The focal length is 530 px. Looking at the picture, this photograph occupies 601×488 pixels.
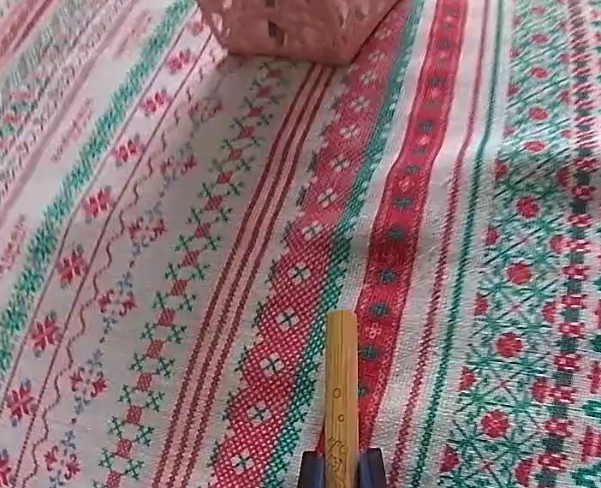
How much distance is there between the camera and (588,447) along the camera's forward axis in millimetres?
111

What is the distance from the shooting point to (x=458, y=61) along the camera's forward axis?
19.2 centimetres

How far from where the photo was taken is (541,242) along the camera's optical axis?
14.3 cm

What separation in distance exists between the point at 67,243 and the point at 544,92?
0.639 ft

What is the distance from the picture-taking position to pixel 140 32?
28.0cm

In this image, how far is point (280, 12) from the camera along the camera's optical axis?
0.653ft

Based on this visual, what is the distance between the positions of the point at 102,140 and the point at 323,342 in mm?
154

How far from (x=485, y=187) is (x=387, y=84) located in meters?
0.06

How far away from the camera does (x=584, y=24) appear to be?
0.18 m

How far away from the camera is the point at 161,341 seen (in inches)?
6.59

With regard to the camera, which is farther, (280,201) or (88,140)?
(88,140)

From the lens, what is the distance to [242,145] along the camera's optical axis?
20.1 centimetres

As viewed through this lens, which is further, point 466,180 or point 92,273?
point 92,273

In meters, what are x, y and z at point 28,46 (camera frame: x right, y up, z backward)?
(-0.197, 0.152, -0.331)

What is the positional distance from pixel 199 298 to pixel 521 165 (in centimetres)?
11.1

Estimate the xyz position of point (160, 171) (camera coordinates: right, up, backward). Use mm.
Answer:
(-57, 31, -209)

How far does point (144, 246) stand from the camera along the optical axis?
19.1cm

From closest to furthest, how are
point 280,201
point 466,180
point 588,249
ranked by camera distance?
point 588,249 < point 466,180 < point 280,201

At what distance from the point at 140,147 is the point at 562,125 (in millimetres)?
168

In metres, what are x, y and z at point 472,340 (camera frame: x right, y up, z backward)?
(0.046, -0.025, -0.135)

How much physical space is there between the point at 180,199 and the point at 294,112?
0.178 feet

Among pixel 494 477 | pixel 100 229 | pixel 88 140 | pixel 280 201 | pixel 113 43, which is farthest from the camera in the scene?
pixel 113 43

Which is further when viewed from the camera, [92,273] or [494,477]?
[92,273]
